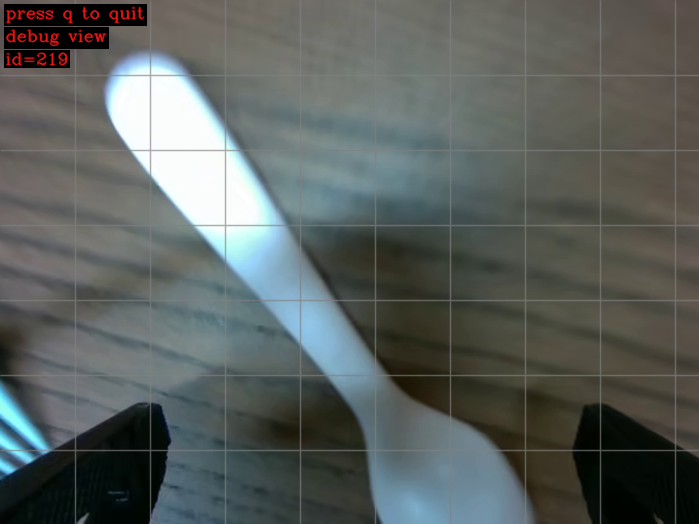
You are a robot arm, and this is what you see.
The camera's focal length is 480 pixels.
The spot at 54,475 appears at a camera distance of 6.6 centimeters.
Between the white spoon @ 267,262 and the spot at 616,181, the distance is 9.1 centimeters.
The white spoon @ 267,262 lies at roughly 11.7 centimeters from the camera.
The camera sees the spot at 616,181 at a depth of 11.8 centimeters.
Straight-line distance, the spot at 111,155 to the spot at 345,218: 6.1 centimeters.
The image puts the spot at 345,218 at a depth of 12.0 centimeters.
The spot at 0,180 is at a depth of 12.2 centimeters.
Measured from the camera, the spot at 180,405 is 12.2 centimeters away.
